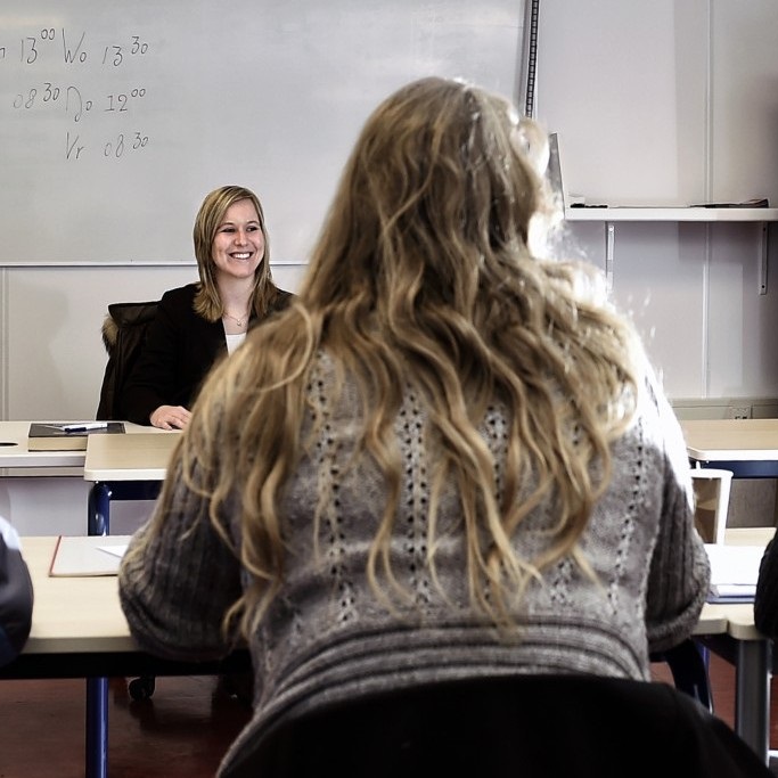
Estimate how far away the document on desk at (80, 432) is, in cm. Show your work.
Edges: (28, 434), (125, 432)
True size ≈ 24.5 cm
Size in pixels = sqrt((125 - 28)^2 + (434 - 432)^2) = 97 px
Focal length ≈ 1490 px
Depth = focal length * true size / size in pixels = 1490 * 24.5 / 97 = 376.3 cm
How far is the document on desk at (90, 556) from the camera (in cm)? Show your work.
Edges: (52, 557), (124, 556)
True size ≈ 10.3 cm
Size in pixels = sqrt((124 - 52)^2 + (557 - 556)^2) = 72 px
Depth = focal length * true size / size in pixels = 1490 * 10.3 / 72 = 213.2 cm
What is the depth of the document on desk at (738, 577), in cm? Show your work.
Edges: (705, 548), (765, 548)
True size ≈ 8.1 cm
Size in pixels = 765 - 705 = 60 px
Depth = focal length * true size / size in pixels = 1490 * 8.1 / 60 = 201.2 cm
